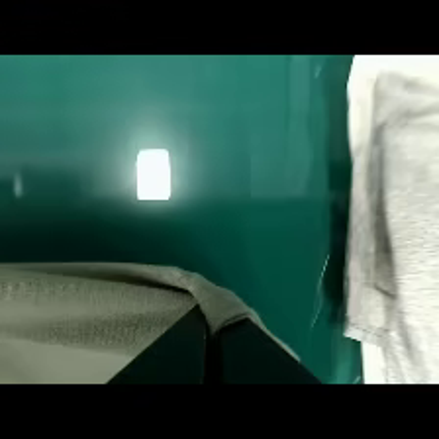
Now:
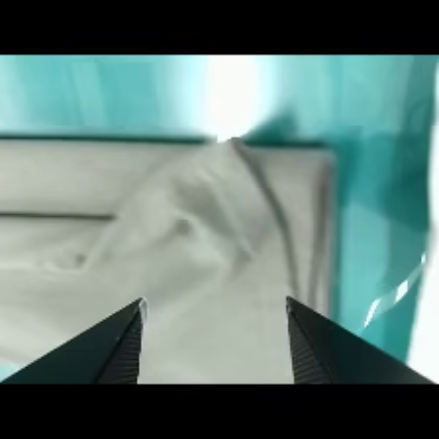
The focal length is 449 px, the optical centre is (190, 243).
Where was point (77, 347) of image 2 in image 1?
on the gripper
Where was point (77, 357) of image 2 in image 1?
on the gripper
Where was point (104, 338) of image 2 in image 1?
on the gripper
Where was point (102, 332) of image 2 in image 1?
on the gripper
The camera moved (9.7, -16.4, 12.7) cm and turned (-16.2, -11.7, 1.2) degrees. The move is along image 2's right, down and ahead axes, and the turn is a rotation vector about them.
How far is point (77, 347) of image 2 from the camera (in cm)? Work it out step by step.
Match in image 1: it moves with the camera, so can't triangulate
Estimated depth: about 12.4 cm
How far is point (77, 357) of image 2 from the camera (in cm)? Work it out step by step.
Match in image 1: it moves with the camera, so can't triangulate
Estimated depth: about 11.8 cm
